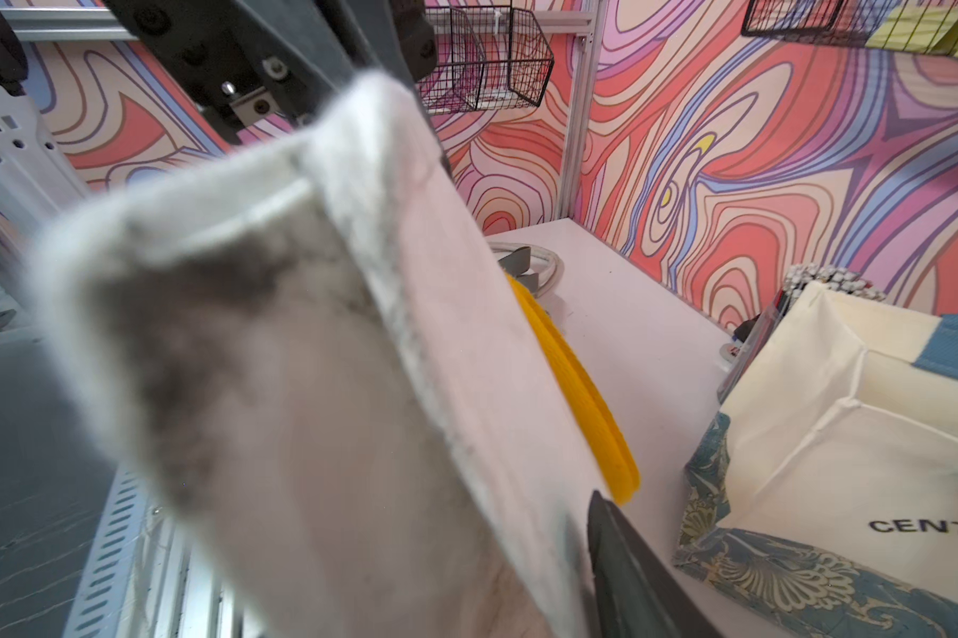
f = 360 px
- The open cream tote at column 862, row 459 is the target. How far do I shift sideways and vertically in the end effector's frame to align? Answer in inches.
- Move the gripper 8.2 inches right and 2.8 inches down.
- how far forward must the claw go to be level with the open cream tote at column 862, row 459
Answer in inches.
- It's 3.5 inches.
